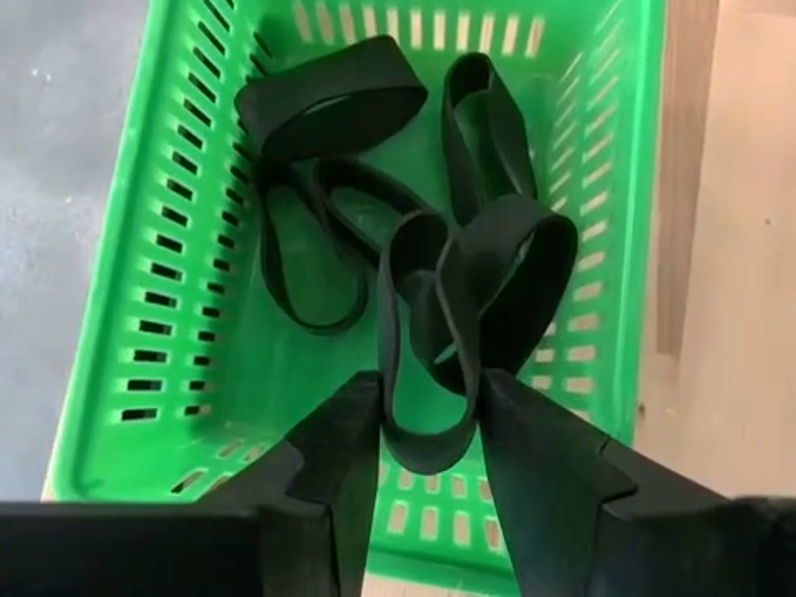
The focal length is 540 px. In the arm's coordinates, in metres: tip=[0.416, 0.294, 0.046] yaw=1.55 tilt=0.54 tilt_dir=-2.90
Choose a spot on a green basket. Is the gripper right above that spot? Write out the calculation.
Green basket: at (186, 249)
Spot straight below the gripper: (447, 396)
Gap right in the picture ≈ -0.064 m
Gap up in the picture ≈ 0.037 m
Picture right, in the arm's axes = (cos(yaw), sin(yaw)) = (cos(1.55), sin(1.55)) = (0.021, 1.000)
Picture up, in the arm's axes = (-sin(yaw), cos(yaw)) = (-1.000, 0.021)
Move = gap right · picture right + gap up · picture up = -0.064 · (0.021, 1.000) + 0.037 · (-1.000, 0.021) = (-0.038, -0.063) m
Target = tip + move = (0.416, 0.294) + (-0.038, -0.063) = (0.378, 0.231) m
Length of the move = √((-0.038)² + (-0.063)²) = 0.074 m
Lined up (within 0.02 m)? 0.074 ≥ 0.02, so no
